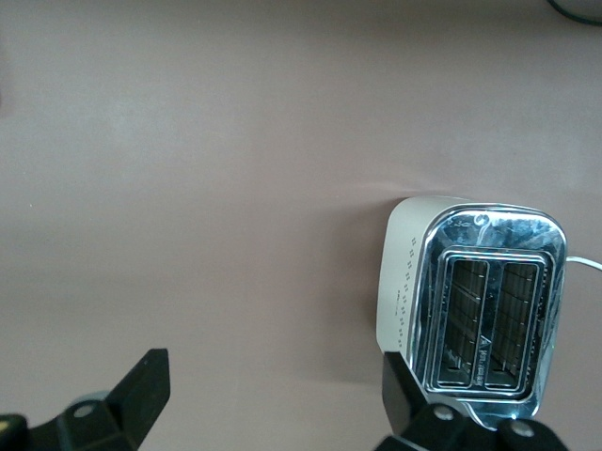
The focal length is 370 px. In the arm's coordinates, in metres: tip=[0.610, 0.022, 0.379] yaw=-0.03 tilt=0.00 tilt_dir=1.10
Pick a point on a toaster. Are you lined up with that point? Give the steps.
Toaster: pixel (471, 282)
Going straight down, the gripper lands at: (293, 238)
Offset right in the picture: about 0.192 m
Offset up in the picture: about -0.025 m
Picture right, in the arm's axes = (cos(yaw), sin(yaw)) = (cos(-0.03), sin(-0.03)) = (1.000, -0.030)
Picture up, in the arm's axes = (-sin(yaw), cos(yaw)) = (0.030, 1.000)
Move = offset right * picture right + offset up * picture up = 0.192 * (1.000, -0.030) + (-0.025) * (0.030, 1.000) = (0.191, -0.031) m
Goal = tip + move = (0.610, 0.022) + (0.191, -0.031) = (0.801, -0.009) m
Length of the move = sqrt(0.191^2 + (-0.031)^2) = 0.193 m
Lined up (within 0.02 m)? 0.193 >= 0.02, so no
